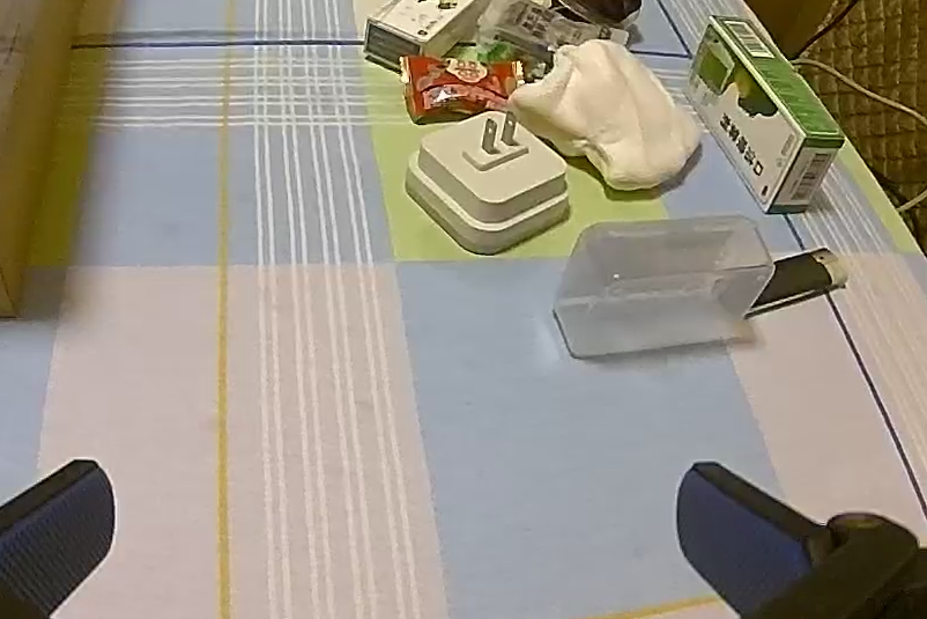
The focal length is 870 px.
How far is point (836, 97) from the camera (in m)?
1.007
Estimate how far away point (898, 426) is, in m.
0.357
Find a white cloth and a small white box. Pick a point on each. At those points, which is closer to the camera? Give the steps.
White cloth: pixel (597, 107), depth ≈ 43.0 cm
Small white box: pixel (430, 17), depth ≈ 48.3 cm
Depths: 43.0 < 48.3
Answer: white cloth
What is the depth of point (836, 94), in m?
1.006
